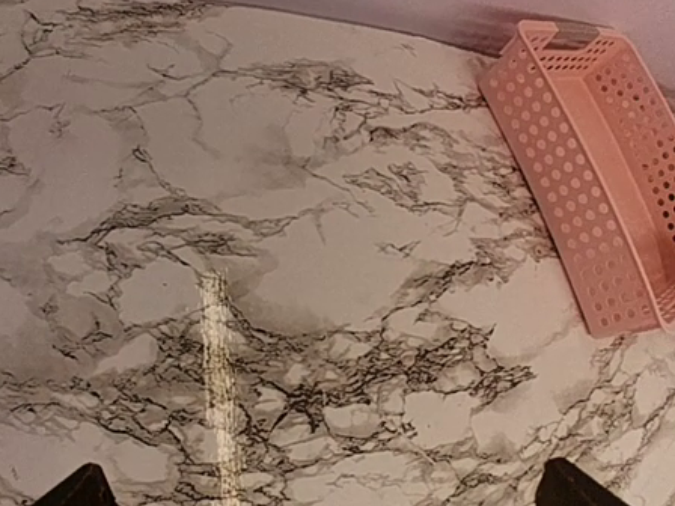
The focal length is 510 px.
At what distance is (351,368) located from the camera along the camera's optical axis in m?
0.33

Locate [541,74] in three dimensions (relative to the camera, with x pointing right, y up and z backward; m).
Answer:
(0.172, 0.148, -0.385)

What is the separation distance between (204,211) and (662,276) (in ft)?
1.60

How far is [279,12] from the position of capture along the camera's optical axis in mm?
400

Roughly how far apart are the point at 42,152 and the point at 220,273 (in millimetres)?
145

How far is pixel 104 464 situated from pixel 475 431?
0.25 meters

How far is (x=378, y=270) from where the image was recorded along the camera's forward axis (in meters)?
0.36

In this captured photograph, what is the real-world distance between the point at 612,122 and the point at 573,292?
242 mm

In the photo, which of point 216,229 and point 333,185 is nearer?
point 216,229

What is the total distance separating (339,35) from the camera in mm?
415

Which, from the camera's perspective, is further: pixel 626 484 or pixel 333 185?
pixel 626 484

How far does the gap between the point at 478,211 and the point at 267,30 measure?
0.23 metres

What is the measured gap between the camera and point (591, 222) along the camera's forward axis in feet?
1.31

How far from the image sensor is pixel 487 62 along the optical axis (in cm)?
48.2

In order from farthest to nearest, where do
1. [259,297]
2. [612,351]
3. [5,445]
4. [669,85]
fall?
[669,85] → [612,351] → [259,297] → [5,445]

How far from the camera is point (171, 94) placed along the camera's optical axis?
13.34 inches

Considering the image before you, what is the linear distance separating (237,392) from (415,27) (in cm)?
36.9

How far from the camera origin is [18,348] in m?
0.25

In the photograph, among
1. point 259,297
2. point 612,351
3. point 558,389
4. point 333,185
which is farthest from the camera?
point 612,351

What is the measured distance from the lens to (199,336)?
0.978ft

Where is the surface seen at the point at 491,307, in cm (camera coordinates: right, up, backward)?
(12.2, -4.4, -38.8)

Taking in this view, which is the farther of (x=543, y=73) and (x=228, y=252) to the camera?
(x=543, y=73)

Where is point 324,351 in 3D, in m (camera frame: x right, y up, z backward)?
(-0.008, -0.064, -0.326)
